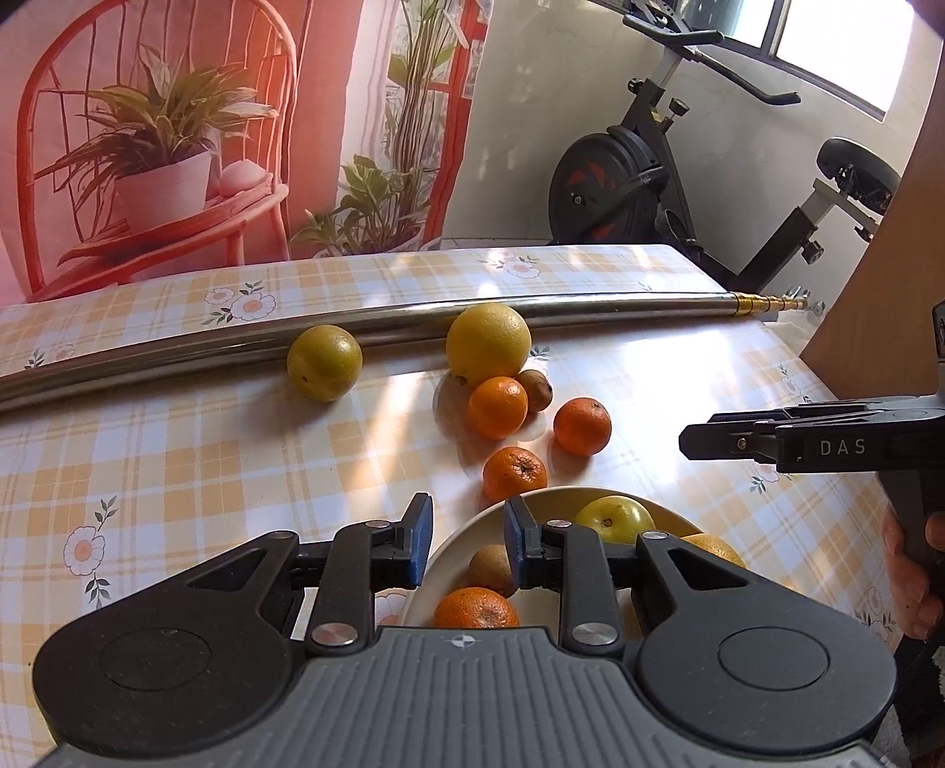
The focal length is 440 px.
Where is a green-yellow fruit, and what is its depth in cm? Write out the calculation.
Position in the image: (324, 362)
Edges: (297, 389), (351, 335)
Size in the image = √((351 - 297)² + (389 - 335)²) = 76 px
Physical size ≈ 4.6 cm
Distance = focal length × physical size / size in the image = 440 × 4.6 / 76 = 26.6 cm
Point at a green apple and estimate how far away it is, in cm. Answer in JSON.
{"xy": [615, 520], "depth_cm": 19.5}
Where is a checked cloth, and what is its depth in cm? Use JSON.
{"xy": [176, 449], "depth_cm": 22.1}
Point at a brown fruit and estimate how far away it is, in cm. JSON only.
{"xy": [494, 569], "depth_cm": 18.5}
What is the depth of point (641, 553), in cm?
8.8
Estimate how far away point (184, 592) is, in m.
0.063
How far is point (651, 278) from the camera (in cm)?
49.8
